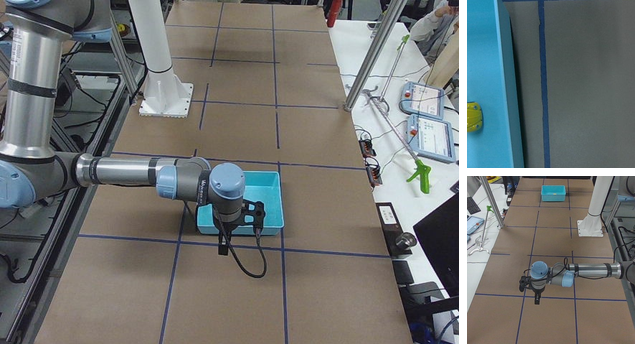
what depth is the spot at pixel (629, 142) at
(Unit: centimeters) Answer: 35.2 centimetres
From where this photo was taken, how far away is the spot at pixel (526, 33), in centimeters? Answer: 34.8 centimetres
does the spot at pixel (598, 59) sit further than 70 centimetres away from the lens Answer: no
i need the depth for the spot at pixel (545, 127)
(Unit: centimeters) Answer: 35.7 centimetres
